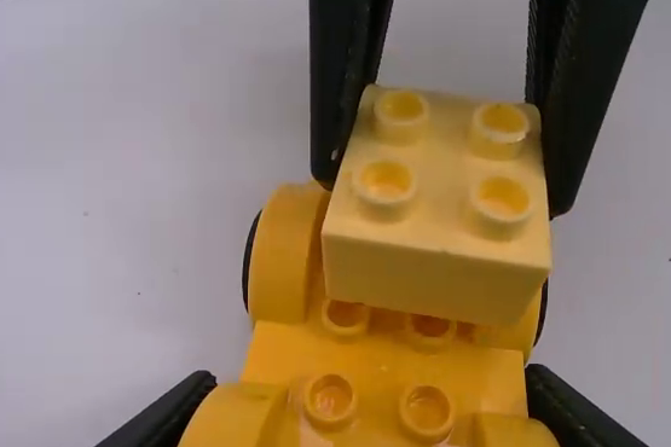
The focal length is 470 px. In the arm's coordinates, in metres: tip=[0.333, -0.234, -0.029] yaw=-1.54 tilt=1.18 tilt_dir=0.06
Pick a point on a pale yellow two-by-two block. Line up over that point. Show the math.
Pale yellow two-by-two block: pixel (439, 164)
Going straight down, the gripper lands at: (367, 394)
Error right in the picture ≈ 0.015 m
Error up in the picture ≈ 0.021 m
Picture right, in the arm's axes = (cos(yaw), sin(yaw)) = (cos(-1.54), sin(-1.54)) = (0.031, -1.000)
Picture up, in the arm's axes = (-sin(yaw), cos(yaw)) = (1.000, 0.031)
Move = error right * picture right + error up * picture up = 0.015 * (0.031, -1.000) + 0.021 * (1.000, 0.031) = (0.021, -0.014) m
Target = tip + move = (0.333, -0.234) + (0.021, -0.014) = (0.354, -0.248) m
Distance to move = sqrt(0.021^2 + (-0.014)^2) = 0.025 m
Lined up already (within 0.02 m)? 0.025 >= 0.02, so no
